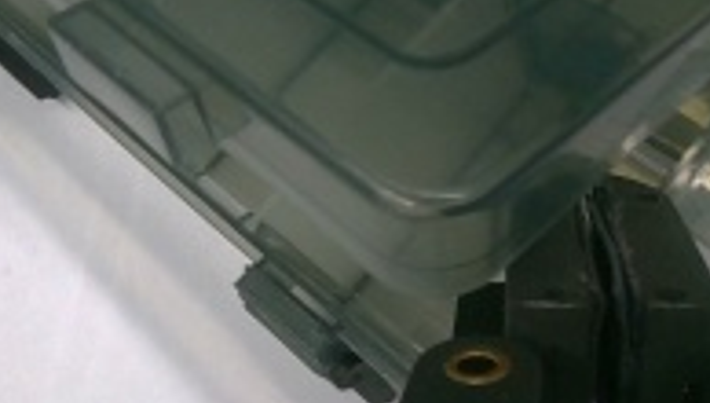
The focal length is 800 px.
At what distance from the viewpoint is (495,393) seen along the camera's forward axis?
6.8 centimetres

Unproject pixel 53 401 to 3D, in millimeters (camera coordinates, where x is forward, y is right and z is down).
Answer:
(181, -62, 42)

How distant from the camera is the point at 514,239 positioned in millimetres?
86

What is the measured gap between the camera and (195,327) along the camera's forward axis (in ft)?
0.577

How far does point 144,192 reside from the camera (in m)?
0.194

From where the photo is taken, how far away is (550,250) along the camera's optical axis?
0.086m

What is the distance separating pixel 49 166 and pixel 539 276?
154mm

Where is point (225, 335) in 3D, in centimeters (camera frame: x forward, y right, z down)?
(17.3, -2.6, 2.8)

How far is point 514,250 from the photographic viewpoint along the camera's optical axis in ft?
0.285

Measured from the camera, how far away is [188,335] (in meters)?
0.176

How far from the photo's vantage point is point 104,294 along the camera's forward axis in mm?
187

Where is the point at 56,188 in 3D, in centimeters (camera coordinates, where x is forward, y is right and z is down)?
(20.3, -6.8, -0.3)

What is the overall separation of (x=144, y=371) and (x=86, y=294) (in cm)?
2.5

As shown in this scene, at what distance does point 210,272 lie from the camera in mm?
180
